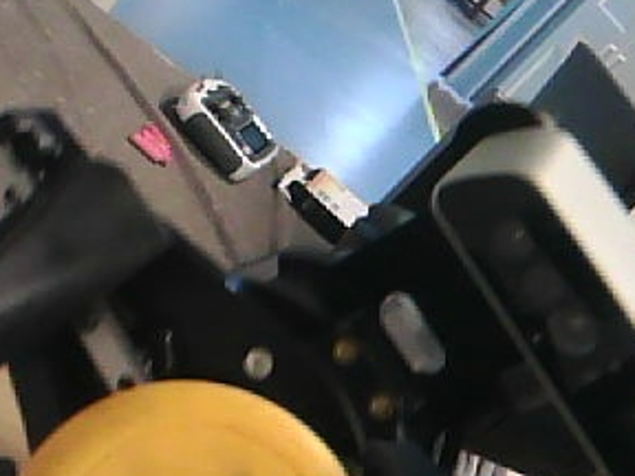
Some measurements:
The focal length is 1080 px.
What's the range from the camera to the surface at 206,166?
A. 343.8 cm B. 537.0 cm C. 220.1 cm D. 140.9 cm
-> D
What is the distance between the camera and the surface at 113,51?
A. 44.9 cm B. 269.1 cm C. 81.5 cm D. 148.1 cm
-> D
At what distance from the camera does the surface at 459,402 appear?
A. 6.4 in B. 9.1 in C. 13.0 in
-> B
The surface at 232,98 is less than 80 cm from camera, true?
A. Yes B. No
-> B
